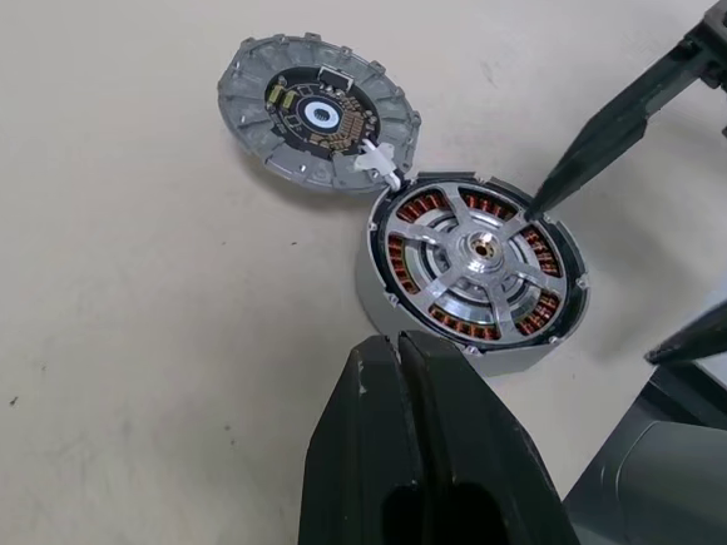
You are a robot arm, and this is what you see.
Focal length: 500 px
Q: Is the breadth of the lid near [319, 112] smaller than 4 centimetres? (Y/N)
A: N.
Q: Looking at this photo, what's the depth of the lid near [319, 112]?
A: ~22.5 centimetres.
